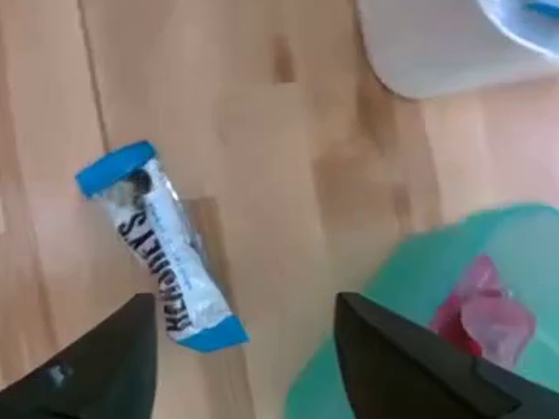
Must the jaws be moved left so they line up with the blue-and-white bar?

yes

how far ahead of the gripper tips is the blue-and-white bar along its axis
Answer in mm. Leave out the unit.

80

